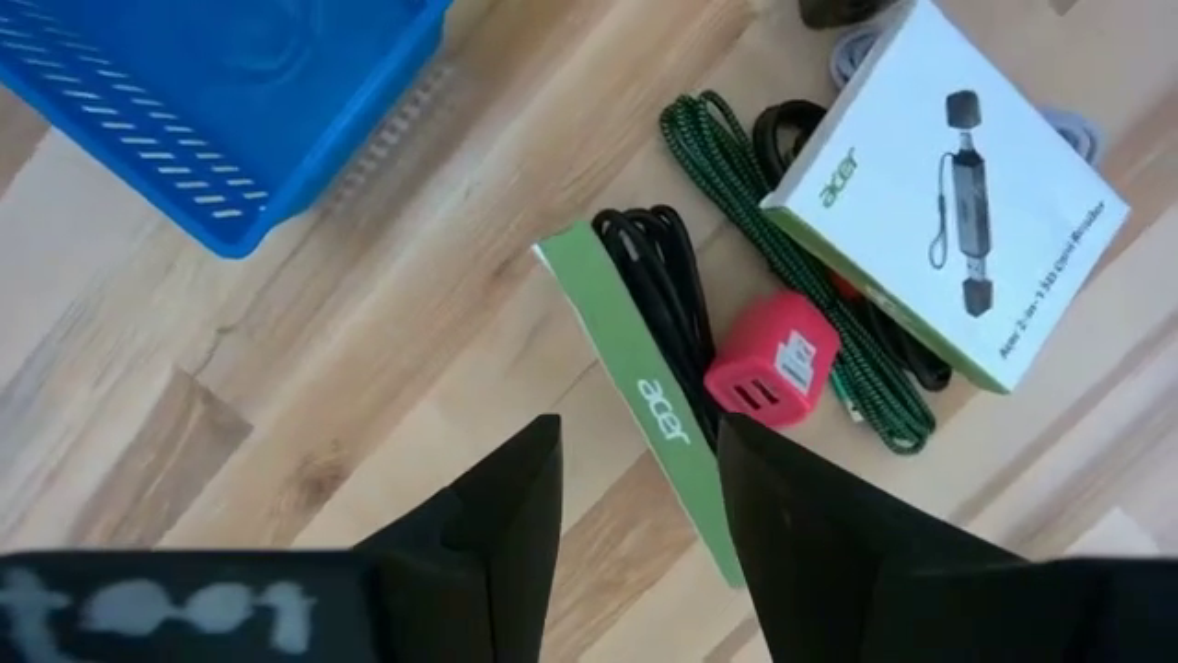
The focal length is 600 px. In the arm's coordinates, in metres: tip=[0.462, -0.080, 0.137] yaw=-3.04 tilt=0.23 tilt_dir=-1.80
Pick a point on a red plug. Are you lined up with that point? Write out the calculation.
Red plug: at (775, 361)
Going straight down, the gripper lands at: (616, 380)
Offset right in the picture ~ 0.059 m
Offset up in the picture ~ -0.002 m
Picture right, in the arm's axes = (cos(yaw), sin(yaw)) = (cos(-3.04), sin(-3.04)) = (-0.995, -0.101)
Picture up, in the arm's axes = (-sin(yaw), cos(yaw)) = (0.101, -0.995)
Move = offset right * picture right + offset up * picture up = 0.059 * (-0.995, -0.101) + (-0.002) * (0.101, -0.995) = (-0.059, -0.004) m
Target = tip + move = (0.462, -0.080) + (-0.059, -0.004) = (0.403, -0.084) m
Distance to move = sqrt((-0.059)**2 + (-0.004)**2) = 0.059 m
Lined up (within 0.02 m)? 0.059 >= 0.02, so no
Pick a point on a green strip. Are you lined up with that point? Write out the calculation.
Green strip: at (648, 409)
Going straight down, the gripper lands at: (616, 380)
Offset right in the picture ~ 0.009 m
Offset up in the picture ~ -0.009 m
Picture right, in the arm's axes = (cos(yaw), sin(yaw)) = (cos(-3.04), sin(-3.04)) = (-0.995, -0.101)
Picture up, in the arm's axes = (-sin(yaw), cos(yaw)) = (0.101, -0.995)
Move = offset right * picture right + offset up * picture up = 0.009 * (-0.995, -0.101) + (-0.009) * (0.101, -0.995) = (-0.010, 0.008) m
Target = tip + move = (0.462, -0.080) + (-0.010, 0.008) = (0.452, -0.072) m
Distance to move = sqrt((-0.010)**2 + 0.008**2) = 0.013 m
Lined up (within 0.02 m)? 0.013 < 0.02, so yes
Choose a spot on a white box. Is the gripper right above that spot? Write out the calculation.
White box: at (943, 175)
Going straight down, the gripper lands at: (616, 380)
Offset right in the picture ~ 0.115 m
Offset up in the picture ~ 0.061 m
Picture right, in the arm's axes = (cos(yaw), sin(yaw)) = (cos(-3.04), sin(-3.04)) = (-0.995, -0.101)
Picture up, in the arm's axes = (-sin(yaw), cos(yaw)) = (0.101, -0.995)
Move = offset right * picture right + offset up * picture up = 0.115 * (-0.995, -0.101) + 0.061 * (0.101, -0.995) = (-0.108, -0.072) m
Target = tip + move = (0.462, -0.080) + (-0.108, -0.072) = (0.354, -0.152) m
Distance to move = sqrt((-0.108)**2 + (-0.072)**2) = 0.130 m
Lined up (within 0.02 m)? 0.130 >= 0.02, so no
